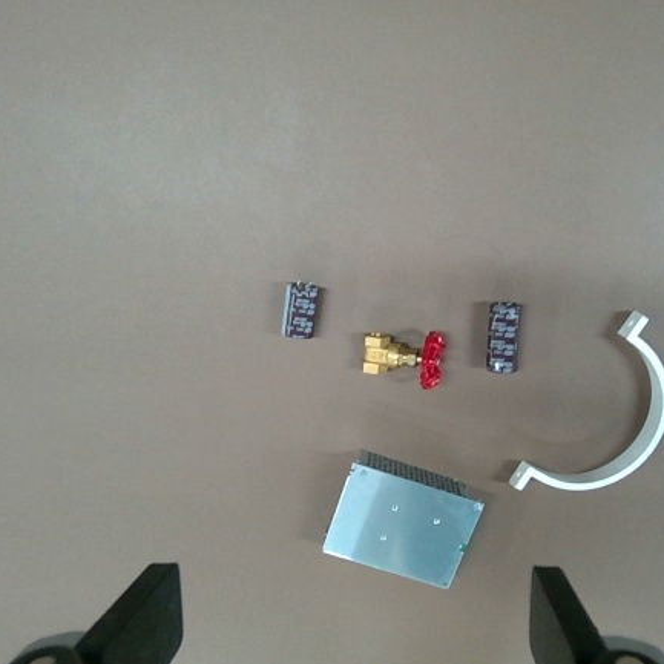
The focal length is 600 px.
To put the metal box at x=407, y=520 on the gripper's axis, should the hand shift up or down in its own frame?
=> down
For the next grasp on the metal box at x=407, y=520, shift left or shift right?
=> right
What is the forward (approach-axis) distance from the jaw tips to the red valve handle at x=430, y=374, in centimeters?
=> 36.3 centimeters
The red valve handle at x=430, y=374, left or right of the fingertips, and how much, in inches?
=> right: 1.7 inches
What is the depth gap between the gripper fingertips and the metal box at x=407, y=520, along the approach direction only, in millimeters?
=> 389 millimeters
